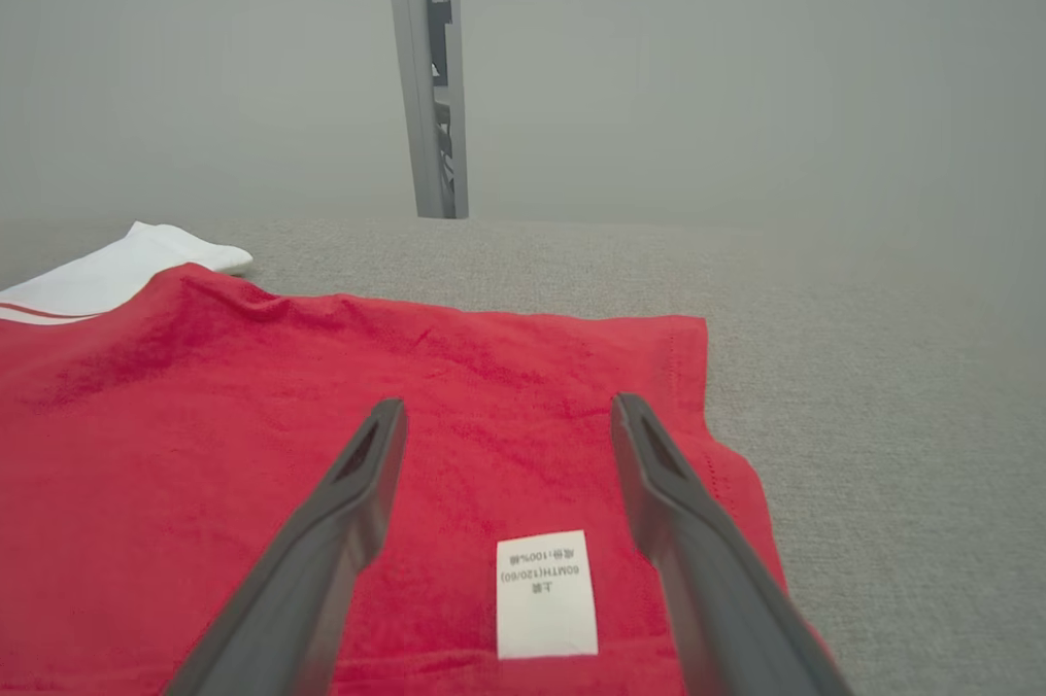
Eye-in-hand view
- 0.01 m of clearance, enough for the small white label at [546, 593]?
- no
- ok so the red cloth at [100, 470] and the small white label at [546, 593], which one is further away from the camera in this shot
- the red cloth
